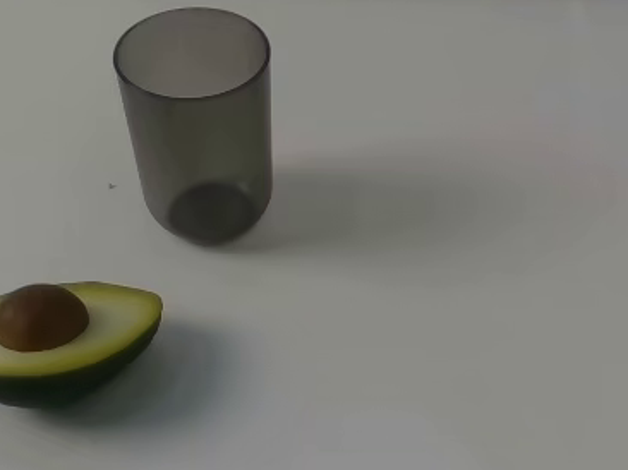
Looking at the point at (x=254, y=467) and the point at (x=19, y=16), the one further back is the point at (x=19, y=16).
Looking at the point at (x=273, y=35) and the point at (x=316, y=445), the one further back is the point at (x=273, y=35).
Looking at the point at (x=18, y=361) and the point at (x=158, y=294), the one further back is the point at (x=158, y=294).
